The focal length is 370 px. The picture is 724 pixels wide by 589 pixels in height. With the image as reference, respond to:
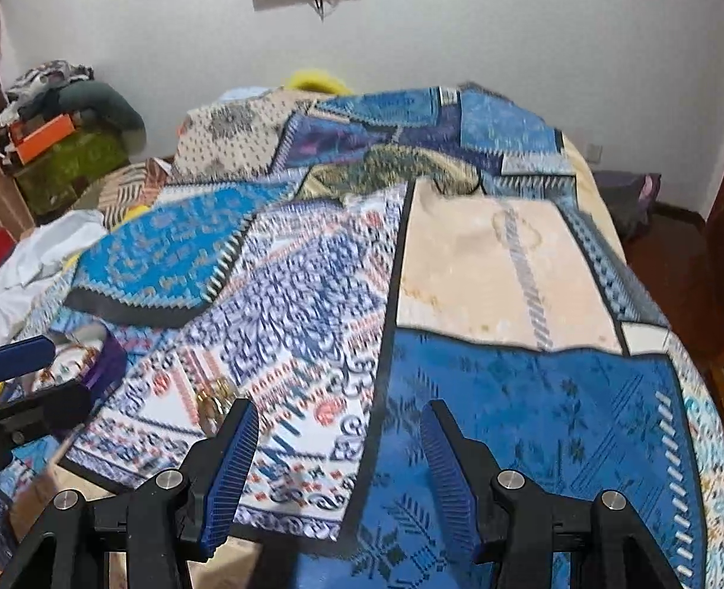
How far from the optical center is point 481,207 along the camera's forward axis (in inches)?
13.30

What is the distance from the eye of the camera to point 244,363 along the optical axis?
20.1cm

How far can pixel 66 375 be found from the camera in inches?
8.52

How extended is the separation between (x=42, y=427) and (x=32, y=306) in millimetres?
393

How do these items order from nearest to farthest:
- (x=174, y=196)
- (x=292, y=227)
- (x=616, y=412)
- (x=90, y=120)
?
(x=616, y=412), (x=292, y=227), (x=174, y=196), (x=90, y=120)

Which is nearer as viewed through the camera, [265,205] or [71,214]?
[265,205]

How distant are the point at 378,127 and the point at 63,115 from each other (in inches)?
54.91

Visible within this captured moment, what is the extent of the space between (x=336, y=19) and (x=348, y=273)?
1368mm

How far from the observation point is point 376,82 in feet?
4.303

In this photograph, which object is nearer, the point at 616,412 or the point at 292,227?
the point at 616,412

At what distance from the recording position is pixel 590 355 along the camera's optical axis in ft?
0.662

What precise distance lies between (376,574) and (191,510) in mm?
77

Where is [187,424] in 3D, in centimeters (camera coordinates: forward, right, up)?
(17.6, -9.5, -7.0)

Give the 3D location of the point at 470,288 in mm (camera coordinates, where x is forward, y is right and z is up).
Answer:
(259, 79, 5)

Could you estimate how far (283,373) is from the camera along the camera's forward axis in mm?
195

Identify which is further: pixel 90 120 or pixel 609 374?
pixel 90 120

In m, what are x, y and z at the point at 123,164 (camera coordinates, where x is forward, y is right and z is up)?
(1.522, -1.218, 0.700)

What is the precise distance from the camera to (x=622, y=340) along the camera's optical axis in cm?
21.3

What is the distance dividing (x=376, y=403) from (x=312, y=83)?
1.473m

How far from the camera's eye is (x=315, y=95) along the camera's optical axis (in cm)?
75.9

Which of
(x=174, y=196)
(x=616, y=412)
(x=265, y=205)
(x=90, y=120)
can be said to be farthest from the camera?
(x=90, y=120)

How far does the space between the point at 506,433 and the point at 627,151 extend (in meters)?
1.816

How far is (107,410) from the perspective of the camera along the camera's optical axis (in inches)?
7.11
